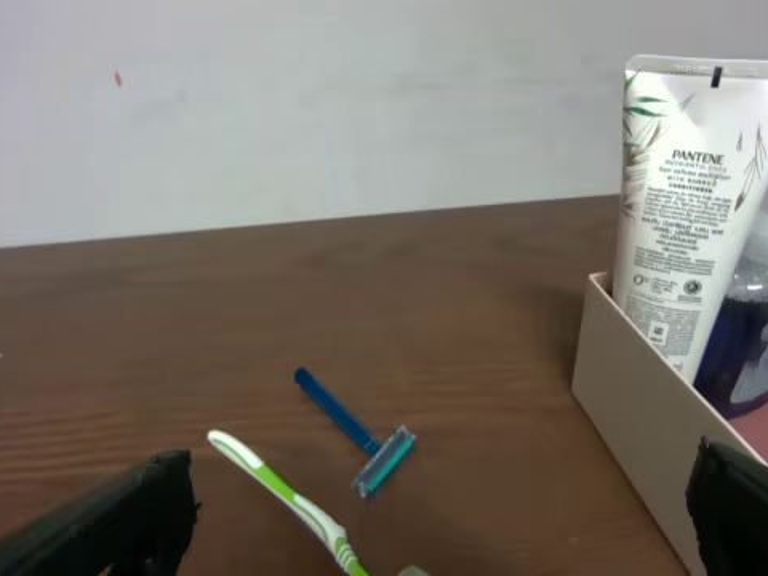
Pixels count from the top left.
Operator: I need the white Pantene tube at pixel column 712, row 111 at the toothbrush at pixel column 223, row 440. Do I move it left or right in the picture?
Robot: left
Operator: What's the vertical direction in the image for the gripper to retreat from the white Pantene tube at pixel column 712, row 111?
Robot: down
